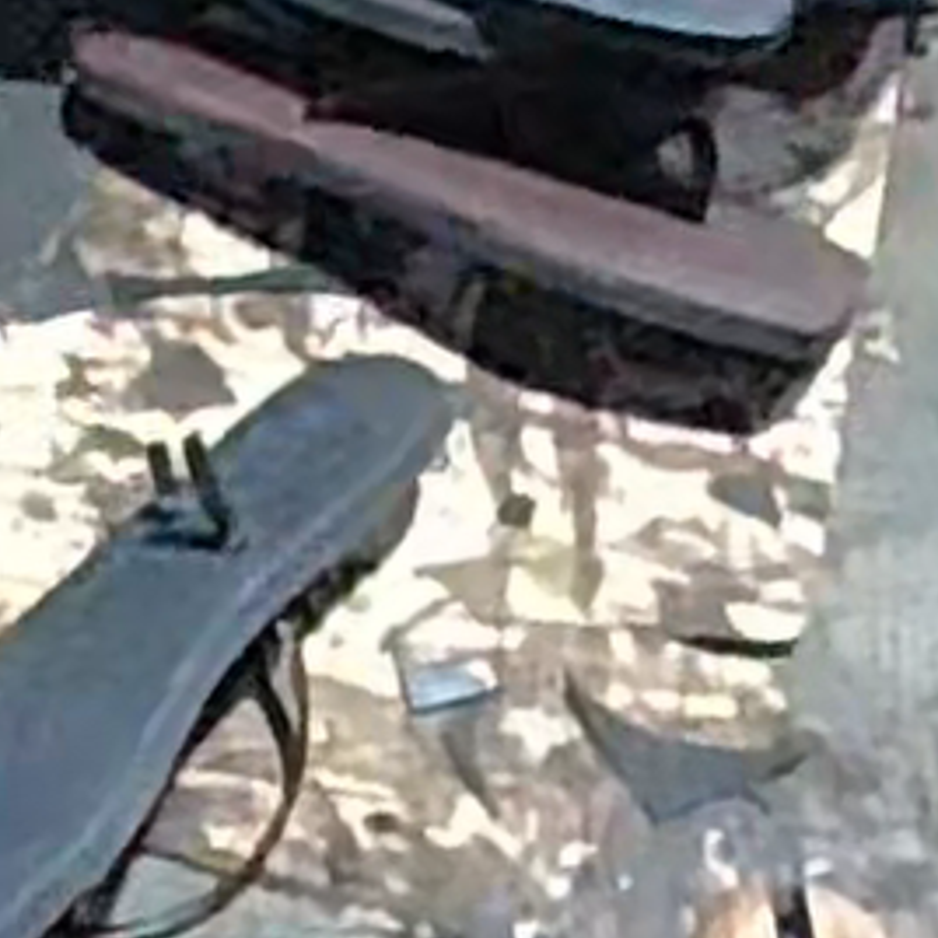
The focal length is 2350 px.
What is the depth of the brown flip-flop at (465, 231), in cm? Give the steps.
Edges: (63, 119), (847, 338)
Actual size ≈ 26.0 cm
Apparent size = √((847 − 63)² + (338 − 119)²) = 814 px
Distance = focal length × actual size ÷ apparent size = 2350 × 26.0 ÷ 814 = 75.1 cm
